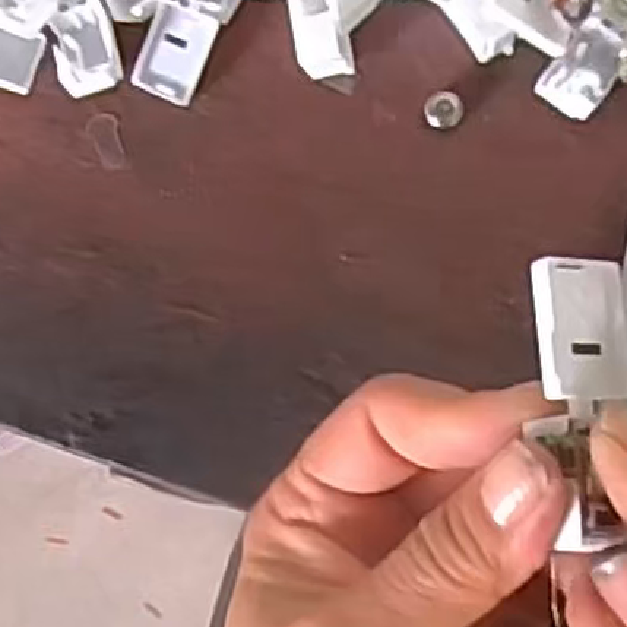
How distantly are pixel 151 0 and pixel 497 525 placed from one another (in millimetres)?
200

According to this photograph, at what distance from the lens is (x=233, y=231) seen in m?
0.318

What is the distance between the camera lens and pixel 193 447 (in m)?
0.308

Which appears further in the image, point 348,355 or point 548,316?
point 348,355

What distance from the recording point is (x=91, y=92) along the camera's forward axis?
0.323 meters

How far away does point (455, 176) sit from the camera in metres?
0.314

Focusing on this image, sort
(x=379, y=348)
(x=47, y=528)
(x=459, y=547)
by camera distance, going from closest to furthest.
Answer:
(x=459, y=547) → (x=379, y=348) → (x=47, y=528)

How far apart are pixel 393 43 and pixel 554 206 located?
2.75 inches

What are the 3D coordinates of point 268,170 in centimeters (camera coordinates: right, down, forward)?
(-1.4, -4.3, 32.1)

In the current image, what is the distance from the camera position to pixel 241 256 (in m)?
0.316

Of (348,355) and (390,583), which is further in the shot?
(348,355)

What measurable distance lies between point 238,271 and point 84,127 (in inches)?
2.62

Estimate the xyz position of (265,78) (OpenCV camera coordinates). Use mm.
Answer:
(-15, -72, 325)

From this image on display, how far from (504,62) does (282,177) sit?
0.074 m

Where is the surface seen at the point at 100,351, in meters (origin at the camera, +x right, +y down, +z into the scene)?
(-0.064, 0.011, 0.315)

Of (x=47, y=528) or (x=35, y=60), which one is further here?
(x=47, y=528)

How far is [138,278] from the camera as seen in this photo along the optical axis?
0.319 meters

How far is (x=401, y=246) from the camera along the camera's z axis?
0.310m

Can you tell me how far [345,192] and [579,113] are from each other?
7.1 centimetres

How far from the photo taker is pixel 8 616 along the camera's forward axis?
1.031 m

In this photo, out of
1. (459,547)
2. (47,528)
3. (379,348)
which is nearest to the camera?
(459,547)

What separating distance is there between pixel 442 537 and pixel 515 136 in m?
0.152

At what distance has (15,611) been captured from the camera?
103.0 centimetres
